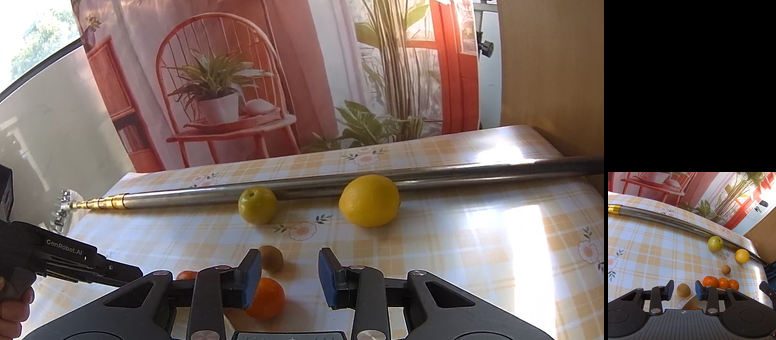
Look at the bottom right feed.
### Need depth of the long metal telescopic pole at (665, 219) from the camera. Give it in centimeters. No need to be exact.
24

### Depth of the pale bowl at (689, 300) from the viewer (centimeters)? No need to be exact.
15

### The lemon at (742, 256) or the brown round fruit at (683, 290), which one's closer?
brown round fruit

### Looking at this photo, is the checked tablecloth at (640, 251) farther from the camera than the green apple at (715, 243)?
No.

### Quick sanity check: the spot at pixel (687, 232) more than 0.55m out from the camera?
No.

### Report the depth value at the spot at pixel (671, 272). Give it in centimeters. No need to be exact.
20

